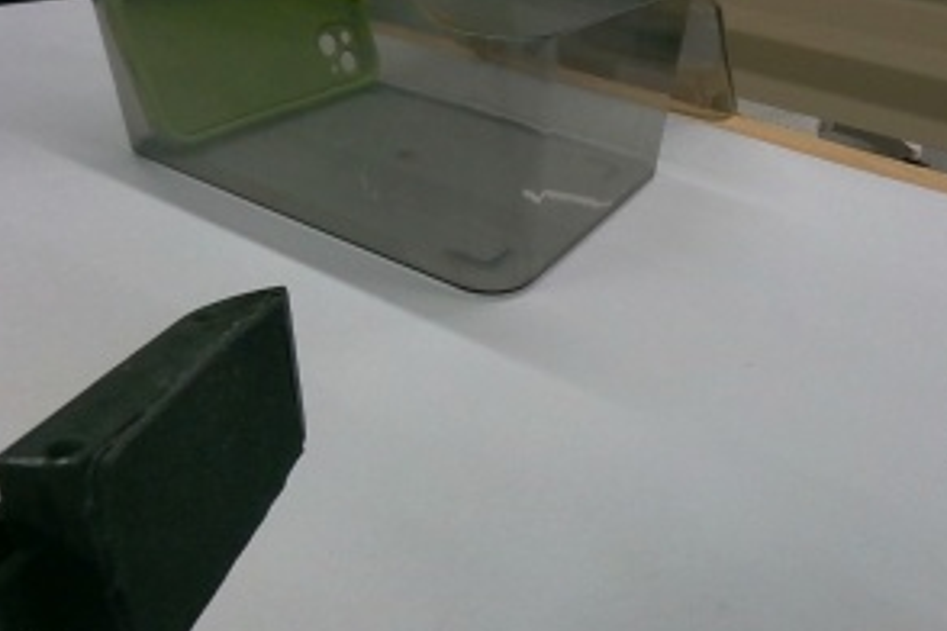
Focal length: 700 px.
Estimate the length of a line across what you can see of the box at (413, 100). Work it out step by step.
Physical span ≈ 25.5 cm
Edges: (107, 44), (659, 145)
Span in pixels = √((659 − 107)² + (145 − 44)²) = 561 px
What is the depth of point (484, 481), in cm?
19.5
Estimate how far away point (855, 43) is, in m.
1.34
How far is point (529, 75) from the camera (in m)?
0.22
